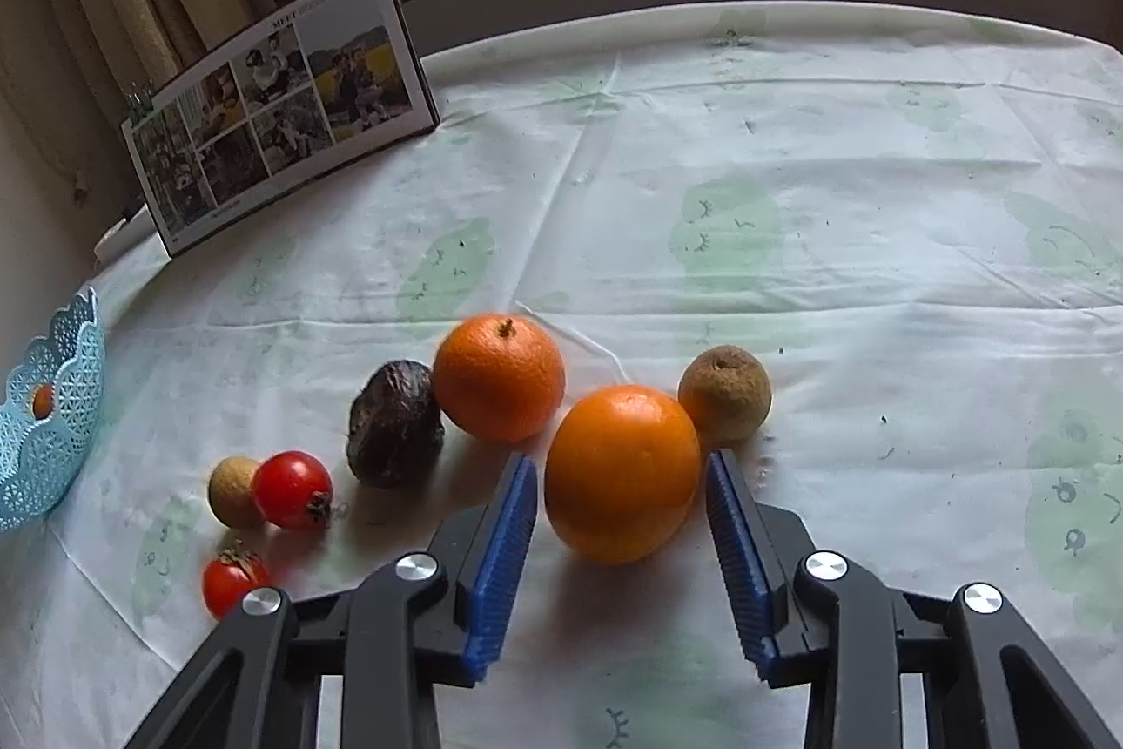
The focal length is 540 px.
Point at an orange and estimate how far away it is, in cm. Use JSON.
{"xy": [623, 462], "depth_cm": 10.7}
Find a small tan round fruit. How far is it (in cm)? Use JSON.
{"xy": [724, 387], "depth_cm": 13.6}
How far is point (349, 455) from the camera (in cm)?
15.2
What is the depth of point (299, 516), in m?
0.14
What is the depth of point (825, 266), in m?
0.18
